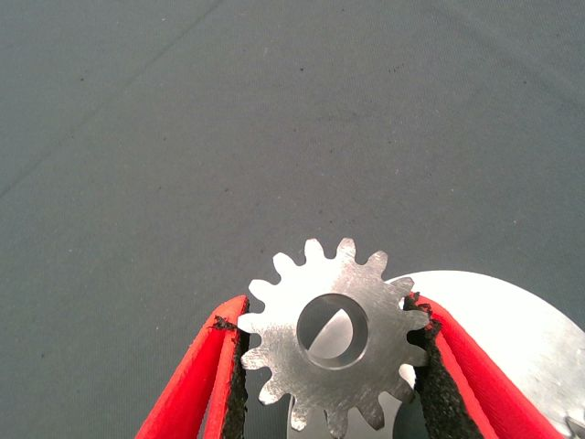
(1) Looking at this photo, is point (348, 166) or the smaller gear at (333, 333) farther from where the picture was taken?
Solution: I'd go with point (348, 166).
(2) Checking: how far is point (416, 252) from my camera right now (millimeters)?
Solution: Roughly 168 mm.
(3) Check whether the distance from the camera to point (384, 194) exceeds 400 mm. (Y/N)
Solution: N
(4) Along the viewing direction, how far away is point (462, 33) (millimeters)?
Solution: Looks like 194 mm.
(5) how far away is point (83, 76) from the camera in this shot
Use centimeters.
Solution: 21.5 cm from the camera.
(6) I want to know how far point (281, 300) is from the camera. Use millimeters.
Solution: I'd estimate 75 mm.
